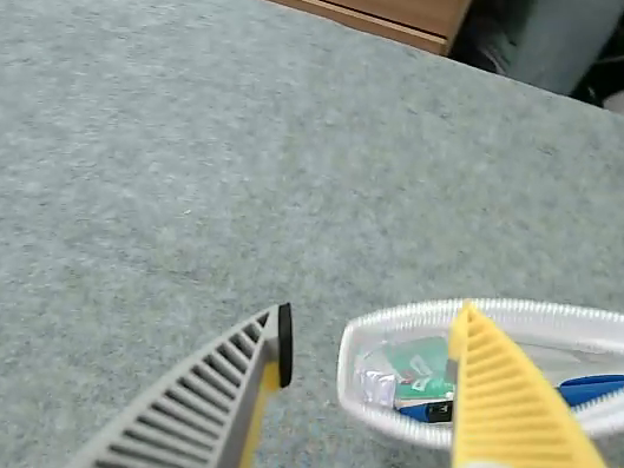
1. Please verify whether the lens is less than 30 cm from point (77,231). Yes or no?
no
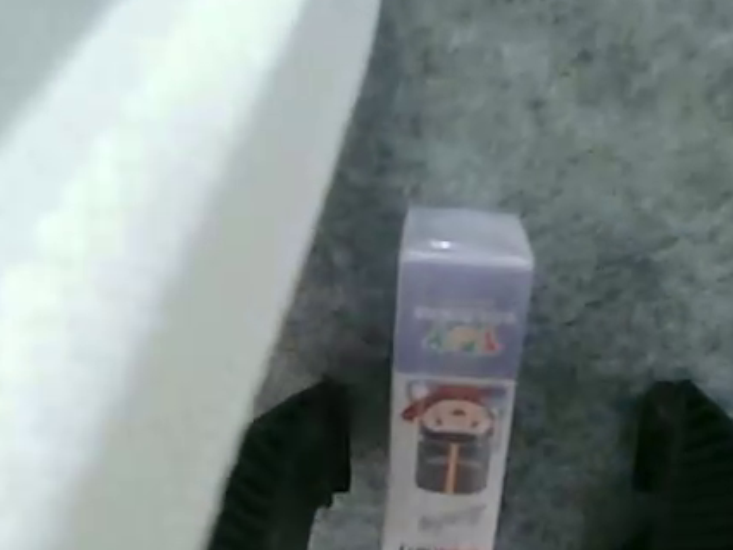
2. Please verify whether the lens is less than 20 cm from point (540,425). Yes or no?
yes
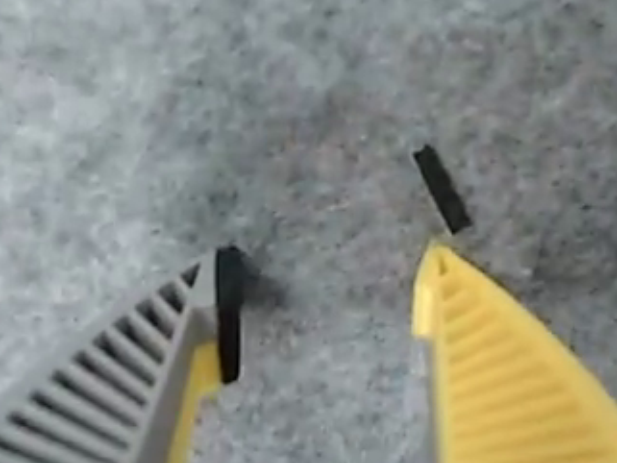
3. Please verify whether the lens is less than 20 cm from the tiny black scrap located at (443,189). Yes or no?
yes
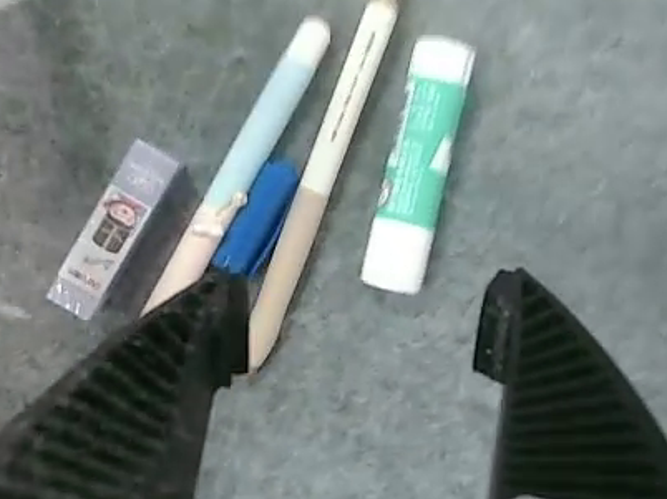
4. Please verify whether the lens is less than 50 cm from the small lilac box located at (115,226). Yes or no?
yes
